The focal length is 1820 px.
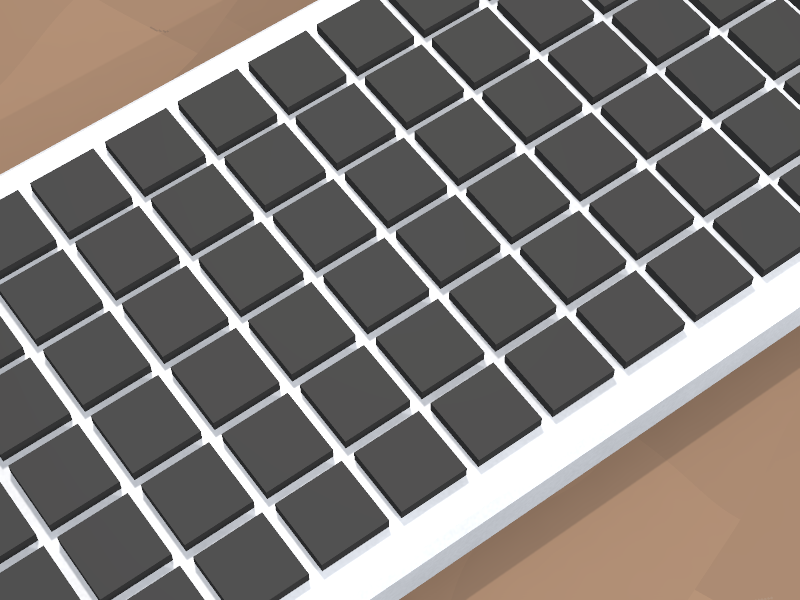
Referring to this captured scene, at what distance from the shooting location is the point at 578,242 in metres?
0.389

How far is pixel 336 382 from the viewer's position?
0.371 metres

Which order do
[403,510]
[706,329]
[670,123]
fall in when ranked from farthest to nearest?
[670,123], [706,329], [403,510]

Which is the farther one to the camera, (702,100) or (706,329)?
(702,100)

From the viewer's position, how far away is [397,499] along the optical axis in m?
0.357

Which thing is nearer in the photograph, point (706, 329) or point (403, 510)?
point (403, 510)

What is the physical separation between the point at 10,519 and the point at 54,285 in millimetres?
54

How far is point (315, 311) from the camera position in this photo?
37.9 cm

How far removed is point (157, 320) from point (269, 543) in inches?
2.21

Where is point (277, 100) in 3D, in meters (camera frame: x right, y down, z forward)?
(-0.028, -0.045, 0.411)

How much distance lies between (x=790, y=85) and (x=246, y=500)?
0.157 metres

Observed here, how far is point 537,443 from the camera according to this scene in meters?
0.367

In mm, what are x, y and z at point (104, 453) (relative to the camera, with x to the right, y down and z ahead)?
(-59, 31, 365)

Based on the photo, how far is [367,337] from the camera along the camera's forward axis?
380 millimetres

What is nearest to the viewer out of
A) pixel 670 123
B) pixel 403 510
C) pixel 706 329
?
pixel 403 510

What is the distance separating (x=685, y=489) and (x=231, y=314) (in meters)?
0.101

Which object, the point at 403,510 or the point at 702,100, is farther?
the point at 702,100

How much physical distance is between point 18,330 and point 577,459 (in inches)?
4.69

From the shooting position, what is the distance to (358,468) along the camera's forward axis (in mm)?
364

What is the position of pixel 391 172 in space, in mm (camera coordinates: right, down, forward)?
(-2, -28, 398)

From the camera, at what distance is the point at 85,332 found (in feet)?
1.236

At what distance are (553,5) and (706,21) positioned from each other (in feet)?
0.118

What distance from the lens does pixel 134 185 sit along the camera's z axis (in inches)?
15.75
